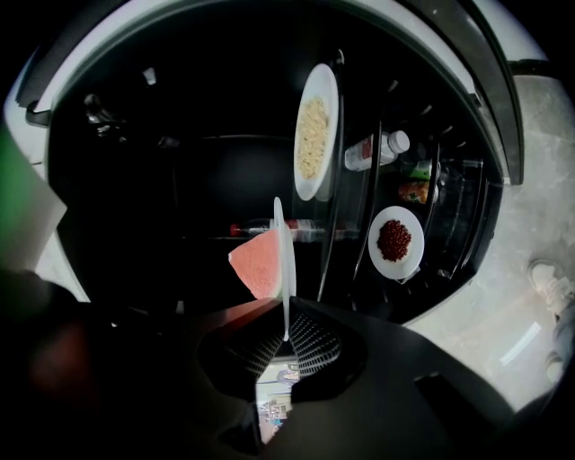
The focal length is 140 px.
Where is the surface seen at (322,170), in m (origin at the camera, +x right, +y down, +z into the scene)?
(0.028, -0.049, 0.103)

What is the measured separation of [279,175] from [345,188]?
186 millimetres

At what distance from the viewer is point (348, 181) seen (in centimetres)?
35.3

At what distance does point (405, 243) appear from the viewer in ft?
0.69

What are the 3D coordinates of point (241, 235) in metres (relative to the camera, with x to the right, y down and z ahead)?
(-0.124, 0.013, 0.344)

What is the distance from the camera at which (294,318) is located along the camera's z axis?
3.87 inches

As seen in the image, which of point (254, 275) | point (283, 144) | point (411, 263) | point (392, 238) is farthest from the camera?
point (283, 144)

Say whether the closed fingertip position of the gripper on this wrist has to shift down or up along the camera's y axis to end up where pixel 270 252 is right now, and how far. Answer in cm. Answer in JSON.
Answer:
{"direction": "up", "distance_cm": 3.1}

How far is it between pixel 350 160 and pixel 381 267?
0.887ft

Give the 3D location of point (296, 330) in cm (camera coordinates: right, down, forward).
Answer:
(0.6, 8.0, 9.5)

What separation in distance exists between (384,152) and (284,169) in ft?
0.76

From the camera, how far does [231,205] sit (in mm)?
344

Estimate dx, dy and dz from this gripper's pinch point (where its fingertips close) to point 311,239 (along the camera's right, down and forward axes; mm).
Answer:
(67, -30, 247)

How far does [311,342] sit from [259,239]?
4.05 inches

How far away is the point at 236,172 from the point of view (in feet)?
1.05

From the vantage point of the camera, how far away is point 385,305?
0.19 meters

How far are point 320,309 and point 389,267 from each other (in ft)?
0.83

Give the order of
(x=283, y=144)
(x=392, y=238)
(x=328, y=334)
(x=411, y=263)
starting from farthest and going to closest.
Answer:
(x=283, y=144)
(x=392, y=238)
(x=411, y=263)
(x=328, y=334)

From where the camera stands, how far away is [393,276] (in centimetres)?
23.1

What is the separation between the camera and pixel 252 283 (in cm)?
13.8

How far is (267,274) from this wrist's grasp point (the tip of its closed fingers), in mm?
34

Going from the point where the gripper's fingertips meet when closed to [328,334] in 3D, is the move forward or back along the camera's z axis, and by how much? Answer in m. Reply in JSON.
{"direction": "back", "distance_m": 0.041}

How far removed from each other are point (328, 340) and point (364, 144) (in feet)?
1.12

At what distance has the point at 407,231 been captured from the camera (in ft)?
0.68

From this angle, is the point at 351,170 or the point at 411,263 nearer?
the point at 411,263

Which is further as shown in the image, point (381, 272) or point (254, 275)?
point (381, 272)
